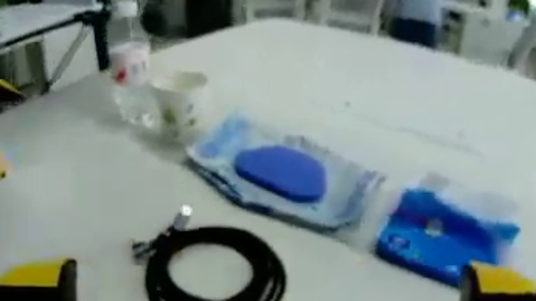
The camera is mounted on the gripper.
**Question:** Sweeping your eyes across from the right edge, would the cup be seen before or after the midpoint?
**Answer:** After.

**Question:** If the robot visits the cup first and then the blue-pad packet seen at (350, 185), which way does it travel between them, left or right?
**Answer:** Right.

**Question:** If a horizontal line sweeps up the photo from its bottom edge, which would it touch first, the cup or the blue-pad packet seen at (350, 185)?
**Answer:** The blue-pad packet.

